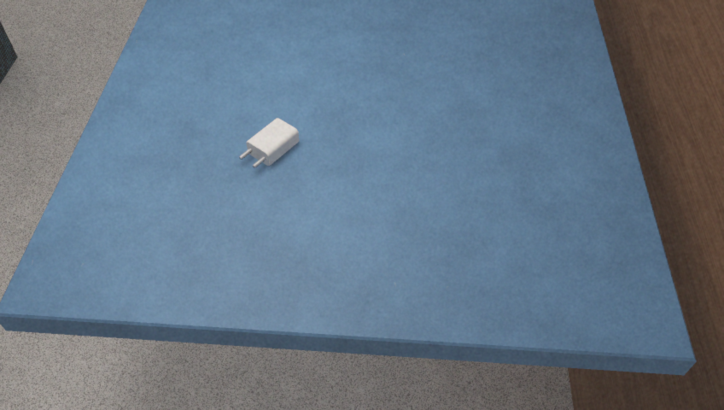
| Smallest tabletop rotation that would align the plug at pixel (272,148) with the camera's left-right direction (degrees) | 52 |
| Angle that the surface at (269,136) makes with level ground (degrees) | 0 |
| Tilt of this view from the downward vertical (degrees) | 40 |
